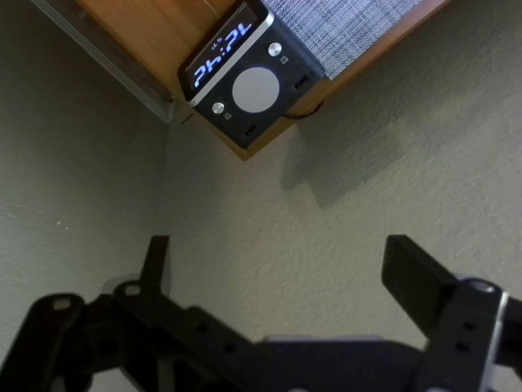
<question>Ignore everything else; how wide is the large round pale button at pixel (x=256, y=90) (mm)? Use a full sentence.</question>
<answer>The real-world width of the large round pale button at pixel (x=256, y=90) is close to 39 mm.</answer>
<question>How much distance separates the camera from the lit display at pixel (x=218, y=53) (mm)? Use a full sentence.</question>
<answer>The range from the camera to the lit display at pixel (x=218, y=53) is 343 mm.</answer>
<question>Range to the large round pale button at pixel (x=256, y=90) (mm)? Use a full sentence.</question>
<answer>Measured from the camera, the large round pale button at pixel (x=256, y=90) is 332 mm away.</answer>
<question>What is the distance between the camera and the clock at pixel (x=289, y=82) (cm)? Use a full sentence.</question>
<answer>The distance between the lens and the clock at pixel (x=289, y=82) is 33.1 cm.</answer>
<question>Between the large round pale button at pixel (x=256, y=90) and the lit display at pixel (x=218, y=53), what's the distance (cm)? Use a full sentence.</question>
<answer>The direct distance between the large round pale button at pixel (x=256, y=90) and the lit display at pixel (x=218, y=53) works out to 4.8 cm.</answer>
